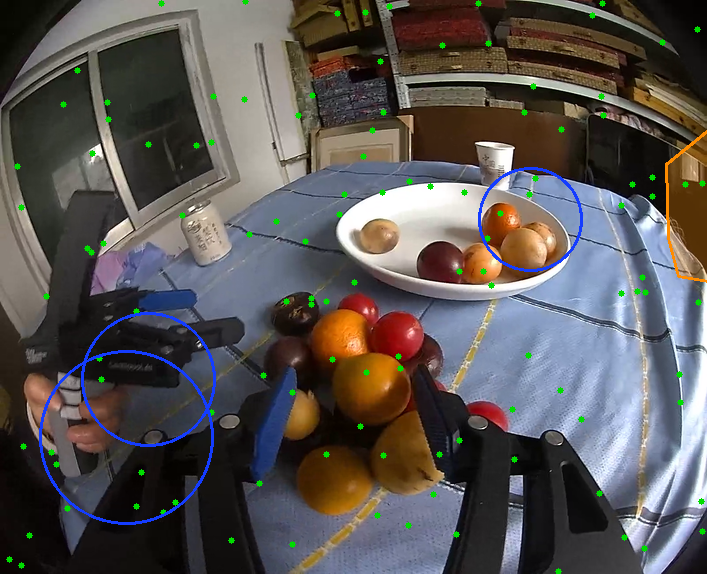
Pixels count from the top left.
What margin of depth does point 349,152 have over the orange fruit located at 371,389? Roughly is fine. 126cm
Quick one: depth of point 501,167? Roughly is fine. 39cm
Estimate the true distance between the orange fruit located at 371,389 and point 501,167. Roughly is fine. 46cm
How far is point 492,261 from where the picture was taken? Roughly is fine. 21cm
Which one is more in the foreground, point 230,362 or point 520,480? point 520,480
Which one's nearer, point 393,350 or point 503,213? point 393,350
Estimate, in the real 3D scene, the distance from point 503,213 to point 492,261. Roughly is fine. 8cm
